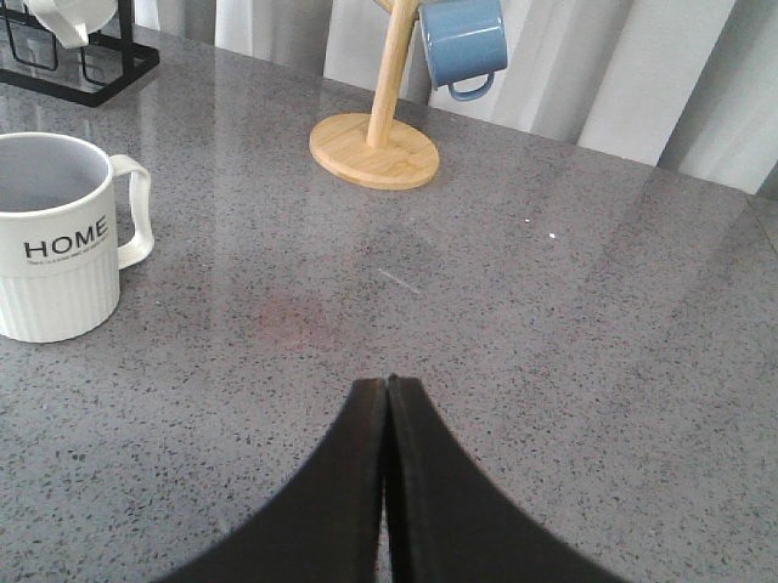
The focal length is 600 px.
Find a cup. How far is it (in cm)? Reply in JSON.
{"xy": [63, 258], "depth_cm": 31.9}
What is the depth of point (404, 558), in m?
0.077
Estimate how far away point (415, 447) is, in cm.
8.6
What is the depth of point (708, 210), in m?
0.651
